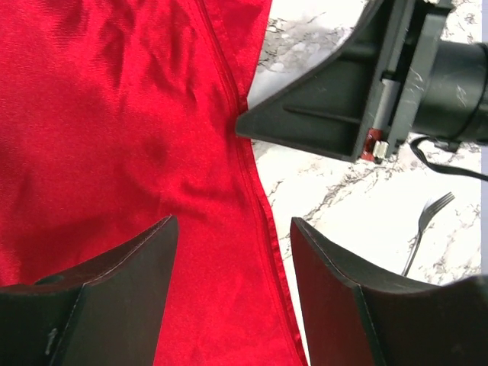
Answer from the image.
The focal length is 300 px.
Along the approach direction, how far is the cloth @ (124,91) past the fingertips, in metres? The forward offset of the cloth @ (124,91) from the gripper's fingertips along the gripper's axis is 0.080 metres.
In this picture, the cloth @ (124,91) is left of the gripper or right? With respect to the fingers, the cloth @ (124,91) is located on the left.
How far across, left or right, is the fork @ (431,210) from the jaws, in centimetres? Relative to the jaws, the side-to-side position of the fork @ (431,210) is 26.4 centimetres right.
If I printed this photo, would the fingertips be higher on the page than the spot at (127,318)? Yes.
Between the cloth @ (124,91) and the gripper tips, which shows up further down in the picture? In the picture, the gripper tips appear further down.
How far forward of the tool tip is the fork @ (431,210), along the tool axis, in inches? Along the tool axis, the fork @ (431,210) sits beyond the tool tip by 6.2 inches.
